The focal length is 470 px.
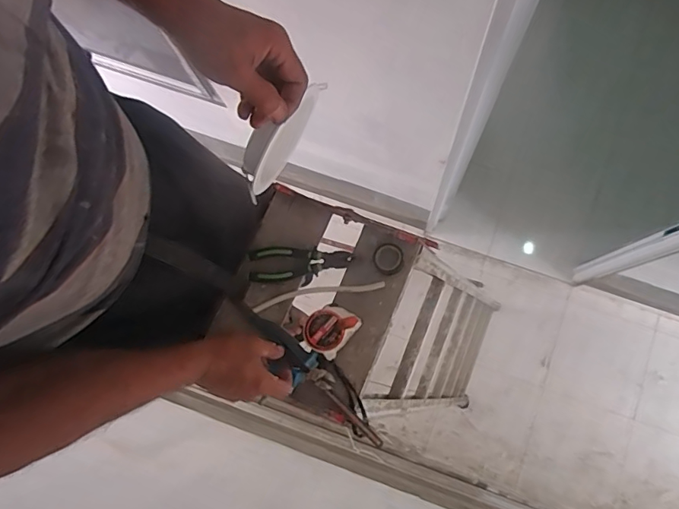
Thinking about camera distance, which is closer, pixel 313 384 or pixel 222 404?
pixel 313 384

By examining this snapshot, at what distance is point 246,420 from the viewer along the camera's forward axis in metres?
2.227

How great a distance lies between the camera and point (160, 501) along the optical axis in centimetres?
122.6

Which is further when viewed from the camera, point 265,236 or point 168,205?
point 265,236

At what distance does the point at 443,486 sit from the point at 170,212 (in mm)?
2240

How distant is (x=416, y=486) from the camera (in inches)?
82.11

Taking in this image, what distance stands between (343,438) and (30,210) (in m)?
2.318

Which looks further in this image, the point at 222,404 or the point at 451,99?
the point at 222,404

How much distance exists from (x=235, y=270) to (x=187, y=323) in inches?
3.79

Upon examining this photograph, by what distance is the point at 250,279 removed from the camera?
0.714m

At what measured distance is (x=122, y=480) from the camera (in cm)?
128.6

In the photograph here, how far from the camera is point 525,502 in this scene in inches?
90.22

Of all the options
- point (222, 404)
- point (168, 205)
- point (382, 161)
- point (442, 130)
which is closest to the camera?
point (168, 205)

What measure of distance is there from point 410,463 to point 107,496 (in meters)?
1.579

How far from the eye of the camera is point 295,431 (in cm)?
232.6

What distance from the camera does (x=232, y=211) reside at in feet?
2.255

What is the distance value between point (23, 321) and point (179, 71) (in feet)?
5.062

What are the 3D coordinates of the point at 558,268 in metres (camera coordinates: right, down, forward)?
(1.186, 0.075, 2.435)

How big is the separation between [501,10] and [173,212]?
0.828 metres

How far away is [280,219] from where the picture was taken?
29.66 inches

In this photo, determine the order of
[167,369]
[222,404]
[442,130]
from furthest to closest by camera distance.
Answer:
1. [222,404]
2. [442,130]
3. [167,369]

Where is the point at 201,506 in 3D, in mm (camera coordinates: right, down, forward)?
(-350, 647, 1246)

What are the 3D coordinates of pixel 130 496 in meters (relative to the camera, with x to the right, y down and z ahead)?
(-0.510, 0.598, 1.217)
